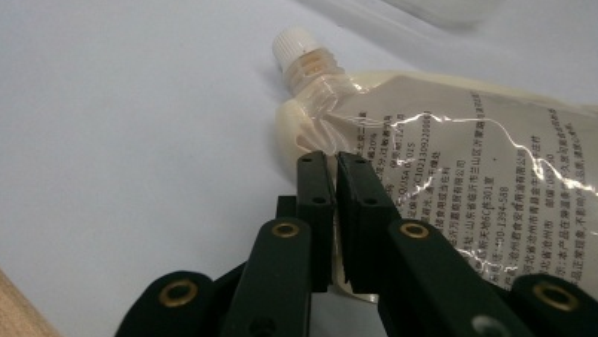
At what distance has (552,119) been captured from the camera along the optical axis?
3.58 inches

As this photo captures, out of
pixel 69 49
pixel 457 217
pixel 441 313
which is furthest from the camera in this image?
pixel 69 49

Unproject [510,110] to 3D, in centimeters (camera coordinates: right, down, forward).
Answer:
(6.1, -1.7, 9.2)

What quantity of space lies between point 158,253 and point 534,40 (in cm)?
19.5

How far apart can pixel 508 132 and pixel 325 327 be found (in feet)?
0.25

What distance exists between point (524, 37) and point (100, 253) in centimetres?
20.7

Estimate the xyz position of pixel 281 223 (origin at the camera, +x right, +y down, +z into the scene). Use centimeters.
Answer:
(-0.4, 1.2, 7.2)

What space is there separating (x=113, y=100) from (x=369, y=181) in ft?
0.36

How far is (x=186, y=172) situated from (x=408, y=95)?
80 millimetres

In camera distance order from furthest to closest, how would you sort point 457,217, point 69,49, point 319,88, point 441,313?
point 69,49, point 319,88, point 457,217, point 441,313

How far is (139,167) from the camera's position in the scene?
117 millimetres

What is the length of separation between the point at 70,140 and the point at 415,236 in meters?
0.12

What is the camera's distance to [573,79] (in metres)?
0.15

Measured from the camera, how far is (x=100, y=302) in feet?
0.31

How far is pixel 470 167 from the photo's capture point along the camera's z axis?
8.7cm

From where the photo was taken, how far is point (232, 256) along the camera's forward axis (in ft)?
0.34

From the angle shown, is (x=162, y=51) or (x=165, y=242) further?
(x=162, y=51)

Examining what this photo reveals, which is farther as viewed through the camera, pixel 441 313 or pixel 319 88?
pixel 319 88

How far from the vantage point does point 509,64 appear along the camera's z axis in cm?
15.0

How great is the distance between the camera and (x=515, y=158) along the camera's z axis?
0.327ft

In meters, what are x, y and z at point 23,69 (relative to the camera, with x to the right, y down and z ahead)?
(-0.115, -0.042, 0.135)

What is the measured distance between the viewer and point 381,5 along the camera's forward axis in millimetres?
166
